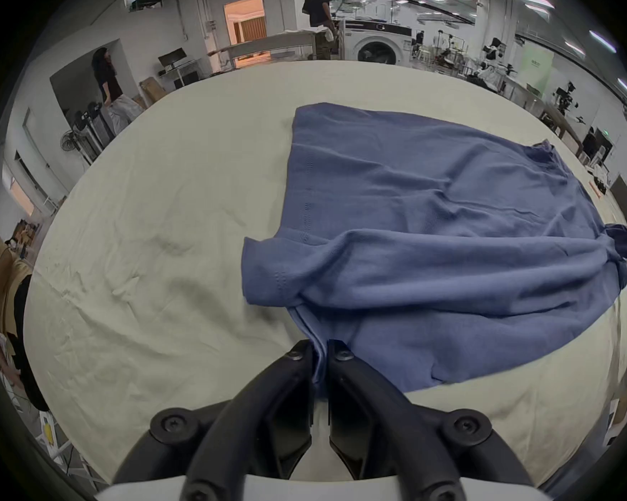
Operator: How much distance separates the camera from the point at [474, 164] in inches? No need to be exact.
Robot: 8
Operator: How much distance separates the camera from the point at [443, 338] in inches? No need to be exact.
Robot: 5
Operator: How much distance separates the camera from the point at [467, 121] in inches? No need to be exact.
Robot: 10
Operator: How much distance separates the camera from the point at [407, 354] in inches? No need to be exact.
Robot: 5
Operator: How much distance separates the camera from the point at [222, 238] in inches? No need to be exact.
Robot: 6
